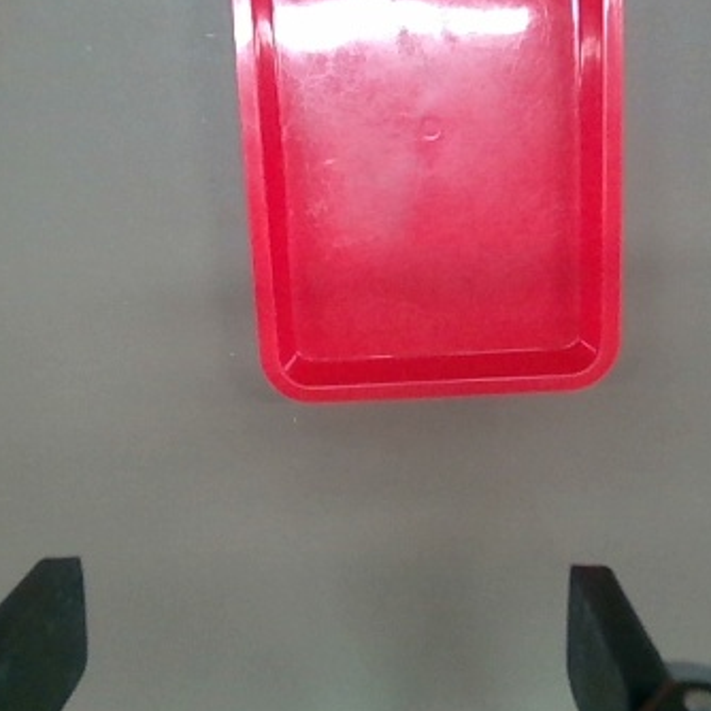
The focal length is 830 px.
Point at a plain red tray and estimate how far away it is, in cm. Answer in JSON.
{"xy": [428, 64], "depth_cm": 58.9}
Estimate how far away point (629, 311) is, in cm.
62.6
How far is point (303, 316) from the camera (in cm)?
62.6
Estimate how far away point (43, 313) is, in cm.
62.7
